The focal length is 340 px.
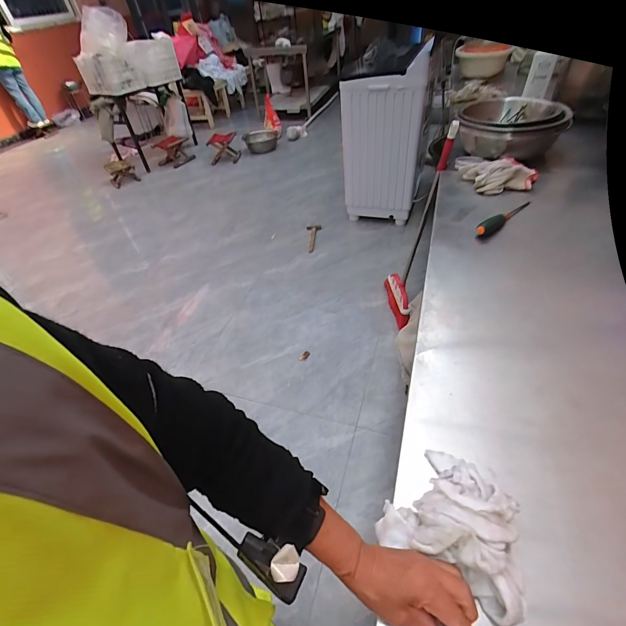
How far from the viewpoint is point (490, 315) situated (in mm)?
644

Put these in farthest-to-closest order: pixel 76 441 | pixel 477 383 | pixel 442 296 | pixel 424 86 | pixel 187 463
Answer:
1. pixel 424 86
2. pixel 442 296
3. pixel 477 383
4. pixel 187 463
5. pixel 76 441

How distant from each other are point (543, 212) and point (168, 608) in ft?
3.513

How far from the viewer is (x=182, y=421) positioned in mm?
334

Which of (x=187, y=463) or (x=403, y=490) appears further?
(x=403, y=490)

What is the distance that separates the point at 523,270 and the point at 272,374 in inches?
47.20

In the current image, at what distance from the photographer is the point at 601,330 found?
0.603 m

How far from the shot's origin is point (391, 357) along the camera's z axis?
1.736 metres

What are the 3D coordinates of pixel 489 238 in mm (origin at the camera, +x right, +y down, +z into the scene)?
(433, -184, 829)

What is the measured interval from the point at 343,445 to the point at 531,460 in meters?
0.992

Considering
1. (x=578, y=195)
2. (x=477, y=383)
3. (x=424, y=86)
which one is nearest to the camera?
(x=477, y=383)

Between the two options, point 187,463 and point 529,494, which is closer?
point 187,463

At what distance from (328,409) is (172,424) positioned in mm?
1191

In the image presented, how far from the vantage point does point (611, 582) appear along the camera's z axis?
0.365 m

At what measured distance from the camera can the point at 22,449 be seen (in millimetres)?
130

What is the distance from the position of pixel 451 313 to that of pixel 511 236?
0.325m

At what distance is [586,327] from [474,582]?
487 millimetres

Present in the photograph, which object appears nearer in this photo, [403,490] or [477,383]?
[403,490]

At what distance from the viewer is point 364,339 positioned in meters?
1.749

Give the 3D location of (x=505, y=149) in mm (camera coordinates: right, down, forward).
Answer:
(631, -536, 1106)

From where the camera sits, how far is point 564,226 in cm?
83.6

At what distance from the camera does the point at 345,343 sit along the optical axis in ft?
5.782

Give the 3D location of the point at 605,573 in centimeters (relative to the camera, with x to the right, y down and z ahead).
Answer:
(32.2, 28.6, 37.1)
